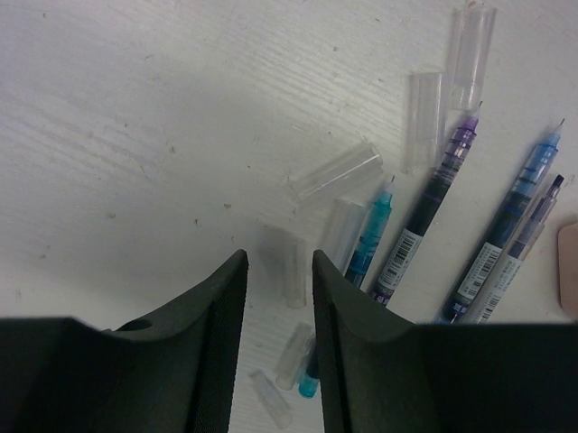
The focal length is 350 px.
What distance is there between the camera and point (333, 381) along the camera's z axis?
87 millimetres

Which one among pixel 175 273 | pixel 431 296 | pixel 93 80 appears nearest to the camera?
pixel 93 80

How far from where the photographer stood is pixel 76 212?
0.493 ft

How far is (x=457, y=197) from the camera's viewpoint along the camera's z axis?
0.561 ft

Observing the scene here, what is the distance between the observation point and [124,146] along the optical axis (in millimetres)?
145

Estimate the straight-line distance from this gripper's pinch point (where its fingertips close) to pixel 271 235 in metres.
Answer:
0.02

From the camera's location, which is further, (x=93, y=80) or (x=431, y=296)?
(x=431, y=296)

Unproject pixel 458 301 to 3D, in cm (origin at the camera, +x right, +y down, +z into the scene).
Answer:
(8.5, 4.3, 18.2)

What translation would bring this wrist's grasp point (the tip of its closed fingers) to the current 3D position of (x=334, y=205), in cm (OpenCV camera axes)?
(2.7, -3.1, 1.6)

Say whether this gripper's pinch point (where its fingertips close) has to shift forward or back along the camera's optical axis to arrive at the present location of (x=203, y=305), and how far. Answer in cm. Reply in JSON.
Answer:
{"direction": "back", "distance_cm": 5.7}

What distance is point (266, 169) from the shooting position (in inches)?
6.12

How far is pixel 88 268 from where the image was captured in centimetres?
15.8

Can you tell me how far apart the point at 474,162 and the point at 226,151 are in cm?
11.6

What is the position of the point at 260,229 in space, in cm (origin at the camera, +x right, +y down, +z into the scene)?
(-1.6, 0.5, 16.3)

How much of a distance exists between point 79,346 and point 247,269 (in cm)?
12.3

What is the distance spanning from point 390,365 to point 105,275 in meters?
0.15

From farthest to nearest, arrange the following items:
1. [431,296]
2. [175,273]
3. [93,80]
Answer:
[431,296] → [175,273] → [93,80]

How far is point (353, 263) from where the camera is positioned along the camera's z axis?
6.66 inches

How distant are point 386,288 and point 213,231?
0.09 m

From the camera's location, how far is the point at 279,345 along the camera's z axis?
0.597 feet

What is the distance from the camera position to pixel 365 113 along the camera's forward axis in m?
0.15

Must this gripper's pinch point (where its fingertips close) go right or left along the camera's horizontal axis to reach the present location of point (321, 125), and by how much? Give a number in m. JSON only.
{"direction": "right", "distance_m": 0.020}

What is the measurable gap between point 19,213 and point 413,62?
0.18 meters

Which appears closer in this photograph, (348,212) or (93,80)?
(93,80)

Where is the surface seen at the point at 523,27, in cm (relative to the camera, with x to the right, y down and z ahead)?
(10.0, -8.4, 15.2)

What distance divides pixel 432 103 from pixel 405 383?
0.466ft
